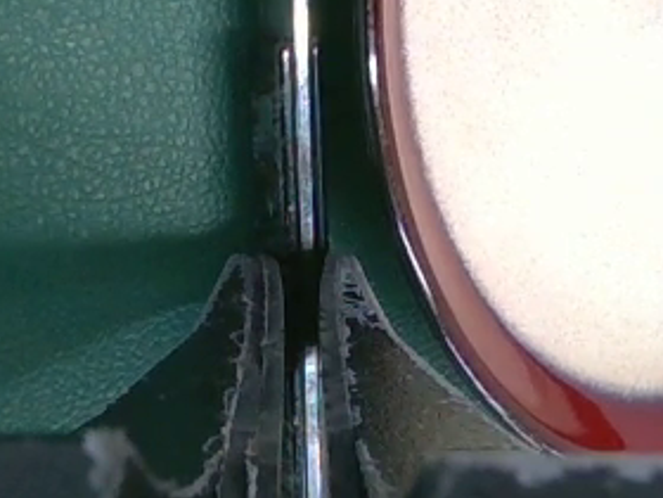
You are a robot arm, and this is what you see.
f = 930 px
Question: Determine the distance from point [571, 103] to point [417, 129]. Use inches.
Answer: ~1.5 in

Question: Determine the distance from point [110, 88] to point [103, 24]. Use inches.
Answer: ~0.4 in

Question: Determine the distance from point [581, 235] to point [67, 428]. Use inches.
Answer: ~5.1 in

